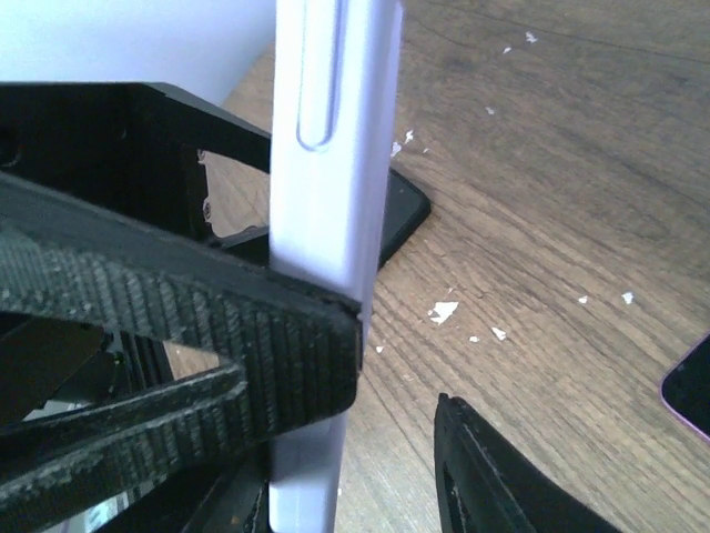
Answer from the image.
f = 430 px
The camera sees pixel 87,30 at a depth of 561 millimetres.
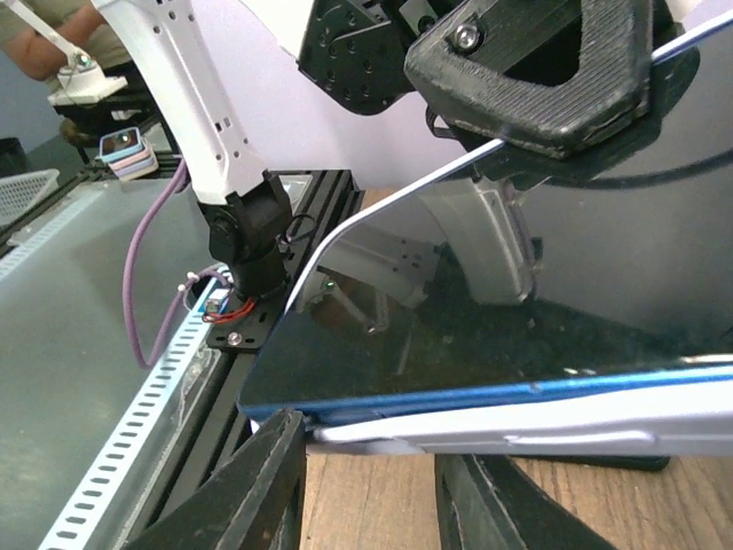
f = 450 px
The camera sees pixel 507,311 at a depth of 78 millimetres.
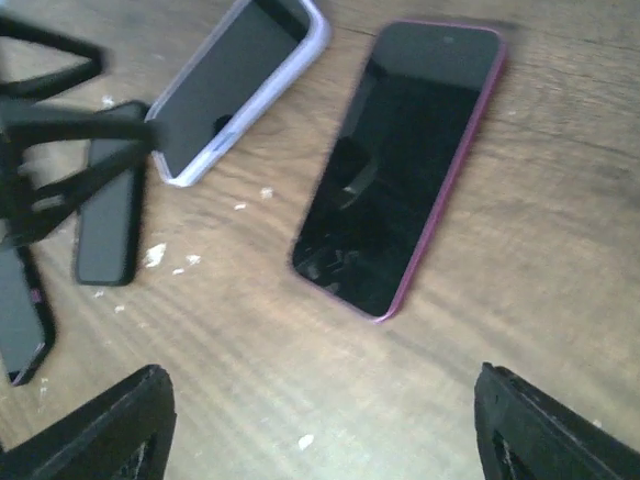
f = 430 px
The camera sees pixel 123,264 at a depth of 322 millimetres.
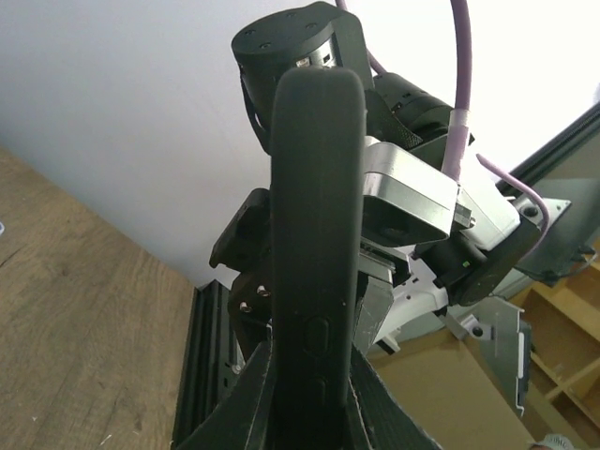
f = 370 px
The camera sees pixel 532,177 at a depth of 763 millimetres.
